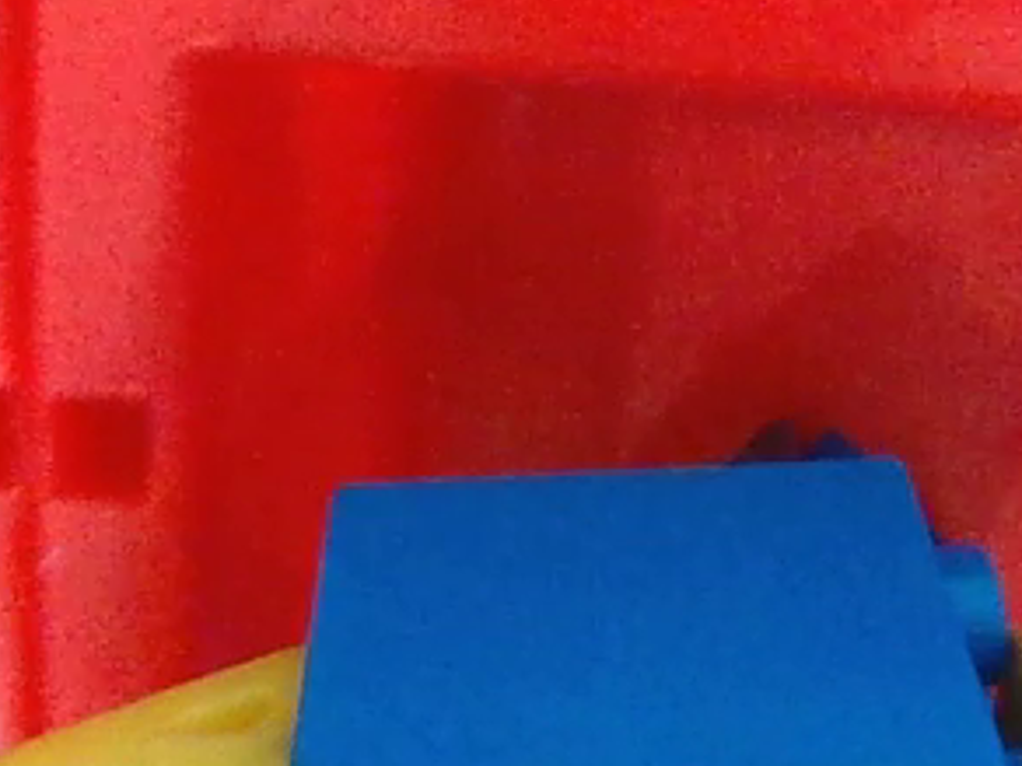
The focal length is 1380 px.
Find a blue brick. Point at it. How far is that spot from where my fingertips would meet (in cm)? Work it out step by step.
Where the fingertips would meet: at (688, 718), depth ≈ 9.3 cm
Blue brick: at (642, 739), depth ≈ 7.4 cm
Forward = object depth - fingertip depth = 7.4 - 9.3 = -1.9 cm
Right of the fingertips ≈ -0.3 cm
Down from the fingertips ≈ -0.6 cm
Total distance = √(forward² + right² + down²) = √((-1.9)² + (-0.3)² + (-0.6)²) = 2.0 cm
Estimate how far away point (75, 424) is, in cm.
8.5
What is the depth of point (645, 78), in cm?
8.3
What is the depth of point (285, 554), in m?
0.109
